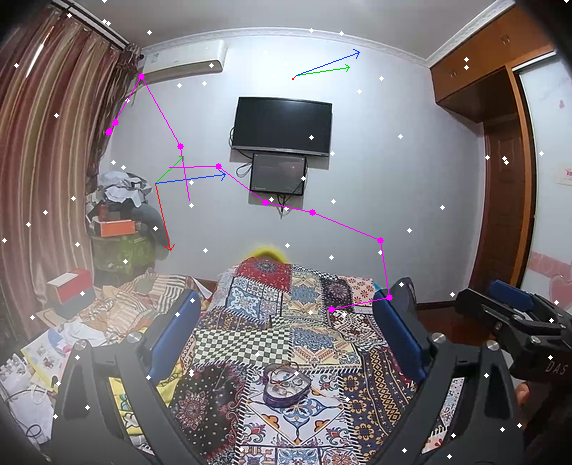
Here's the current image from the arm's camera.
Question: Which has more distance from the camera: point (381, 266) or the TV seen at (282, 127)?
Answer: Point (381, 266)

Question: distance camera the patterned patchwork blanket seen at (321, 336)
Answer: About 0.55 m

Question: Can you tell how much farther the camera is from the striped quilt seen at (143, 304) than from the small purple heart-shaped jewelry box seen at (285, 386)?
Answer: About 0.48 m

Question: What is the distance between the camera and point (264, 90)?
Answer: About 1.51 m

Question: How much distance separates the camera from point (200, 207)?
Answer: About 1.67 m

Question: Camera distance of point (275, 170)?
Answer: About 1.55 m

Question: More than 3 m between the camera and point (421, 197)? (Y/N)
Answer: N

